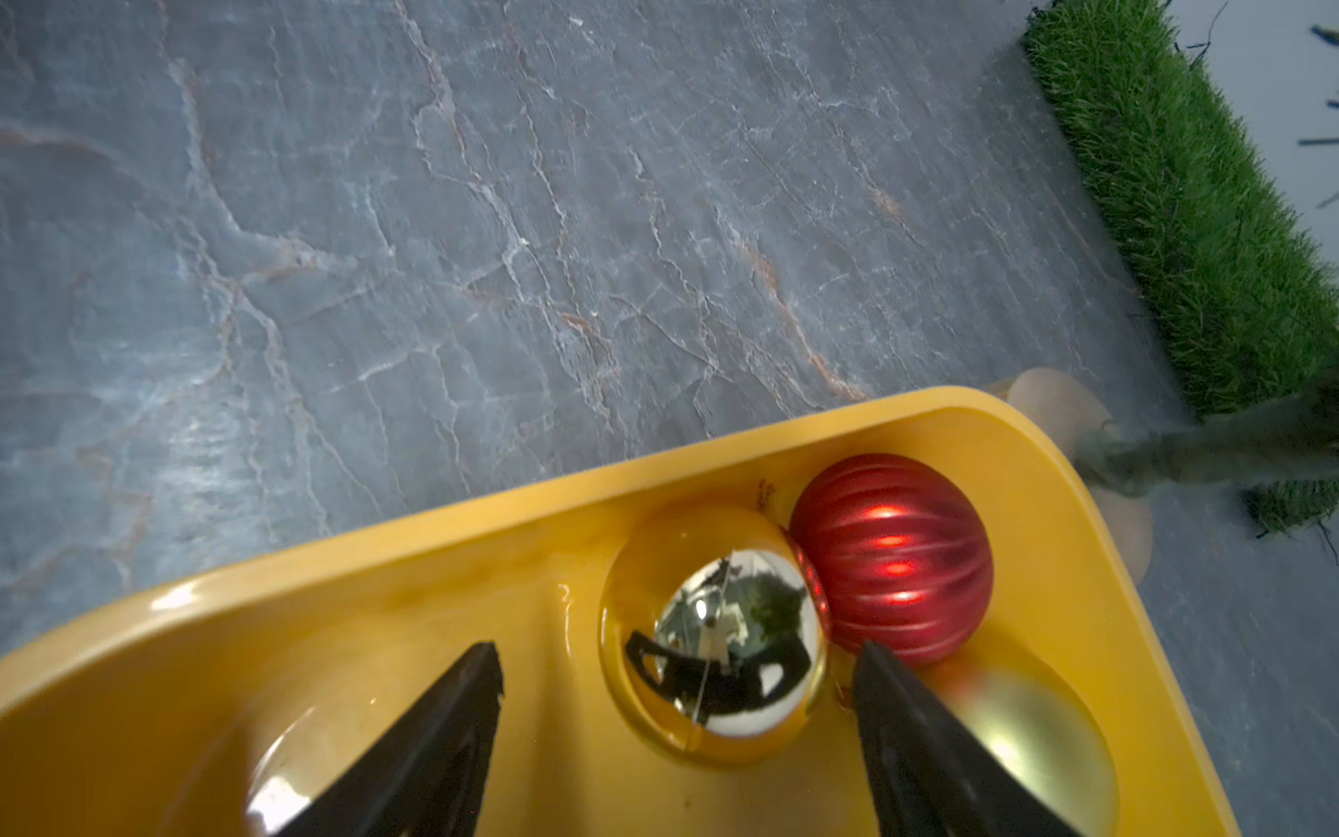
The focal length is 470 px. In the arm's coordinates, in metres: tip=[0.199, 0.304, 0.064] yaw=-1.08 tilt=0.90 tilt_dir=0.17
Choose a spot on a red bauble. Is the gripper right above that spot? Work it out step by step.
Red bauble: at (886, 524)
Where the gripper would land: (667, 671)
Error right in the image ≈ 0.061 m
Error up in the image ≈ 0.032 m
Image right, in the arm's axes = (cos(yaw), sin(yaw)) = (cos(-1.08), sin(-1.08)) = (0.471, -0.882)
Image up, in the arm's axes = (-sin(yaw), cos(yaw)) = (0.882, 0.471)
Move = error right × image right + error up × image up = 0.061 × (0.471, -0.882) + 0.032 × (0.882, 0.471) = (0.057, -0.039) m
Target = tip + move = (0.199, 0.304) + (0.057, -0.039) = (0.256, 0.265) m
Length of the move = √(0.057² + (-0.039)²) = 0.069 m
Lined up (within 0.02 m)? 0.069 ≥ 0.02, so no
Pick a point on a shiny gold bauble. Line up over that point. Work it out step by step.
Shiny gold bauble: at (713, 637)
Where the gripper would land: (667, 671)
Error right in the image ≈ 0.009 m
Error up in the image ≈ 0.006 m
Image right, in the arm's axes = (cos(yaw), sin(yaw)) = (cos(-1.08), sin(-1.08)) = (0.471, -0.882)
Image up, in the arm's axes = (-sin(yaw), cos(yaw)) = (0.882, 0.471)
Move = error right × image right + error up × image up = 0.009 × (0.471, -0.882) + 0.006 × (0.882, 0.471) = (0.010, -0.005) m
Target = tip + move = (0.199, 0.304) + (0.010, -0.005) = (0.209, 0.299) m
Length of the move = √(0.010² + (-0.005)²) = 0.011 m
Lined up before moving (within 0.02 m)? 0.011 < 0.02, so yes
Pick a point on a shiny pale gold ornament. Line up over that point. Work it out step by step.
Shiny pale gold ornament: at (1006, 695)
Where the gripper would land: (667, 671)
Error right in the image ≈ 0.096 m
Error up in the image ≈ -0.008 m
Image right, in the arm's axes = (cos(yaw), sin(yaw)) = (cos(-1.08), sin(-1.08)) = (0.471, -0.882)
Image up, in the arm's axes = (-sin(yaw), cos(yaw)) = (0.882, 0.471)
Move = error right × image right + error up × image up = 0.096 × (0.471, -0.882) + (-0.008) × (0.882, 0.471) = (0.038, -0.088) m
Target = tip + move = (0.199, 0.304) + (0.038, -0.088) = (0.237, 0.216) m
Length of the move = √(0.038² + (-0.088)²) = 0.096 m
Lined up before moving (within 0.02 m)? 0.096 ≥ 0.02, so no
